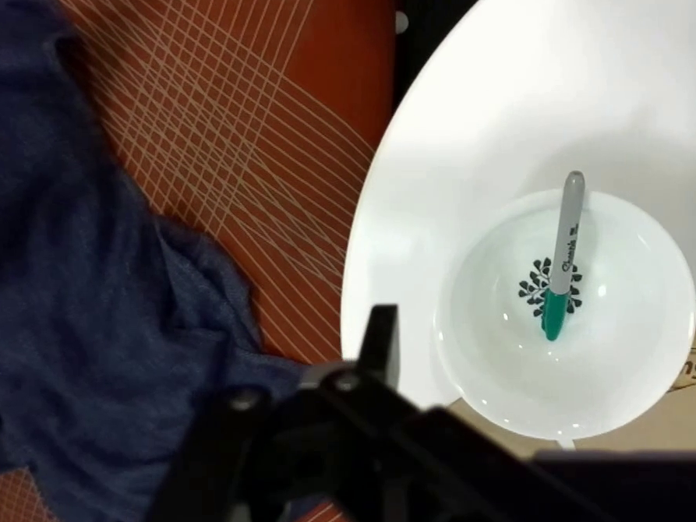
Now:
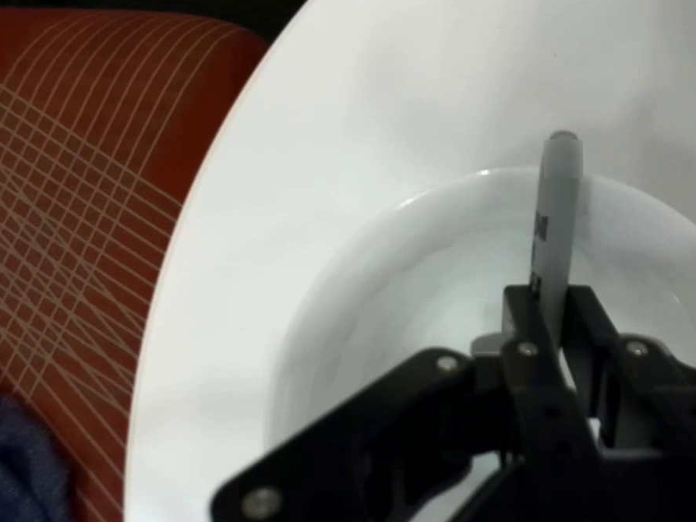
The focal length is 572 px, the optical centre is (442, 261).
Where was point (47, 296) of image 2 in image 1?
[222, 165]
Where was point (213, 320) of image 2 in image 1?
[387, 233]
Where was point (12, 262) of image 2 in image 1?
[195, 138]
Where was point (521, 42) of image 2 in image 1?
[584, 69]
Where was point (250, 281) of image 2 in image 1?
[407, 213]
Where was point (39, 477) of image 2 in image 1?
[230, 289]
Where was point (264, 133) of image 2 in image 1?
[418, 123]
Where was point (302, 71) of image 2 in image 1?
[442, 84]
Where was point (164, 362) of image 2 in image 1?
[360, 254]
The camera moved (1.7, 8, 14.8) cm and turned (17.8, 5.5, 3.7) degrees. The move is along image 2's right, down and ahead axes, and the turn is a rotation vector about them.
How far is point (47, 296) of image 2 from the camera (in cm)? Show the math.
Match in image 1: (222, 165)
Lens distortion: small
With the camera's turn undone = (222, 165) rotated by (-17.8, -5.5, -3.7) degrees = (156, 361)
Shift in x = 156 - 47 = 109 px
Pixels from centre = 156 - 442 = -286 px
Depth = (focal length * move right - pixels from centre * move ahead) / shift = (572 * 1.7 - (-286) * 14.8) / 109 = (972.4 - (-4232.8)) / 109 = 5205.2 / 109 = 47.8 cm
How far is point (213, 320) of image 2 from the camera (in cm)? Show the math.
Match in image 1: (387, 233)
Lens distortion: small
With the camera's turn undone = (387, 233) rotated by (-17.8, -5.5, -3.7) degrees = (332, 421)
Shift in x = 332 - 213 = 119 px
Pixels from centre = 332 - 442 = -110 px
Depth = (focal length * move right - pixels from centre * move ahead) / shift = (572 * 1.7 - (-110) * 14.8) / 119 = (972.4 - (-1628)) / 119 = 2600.4 / 119 = 21.9 cm
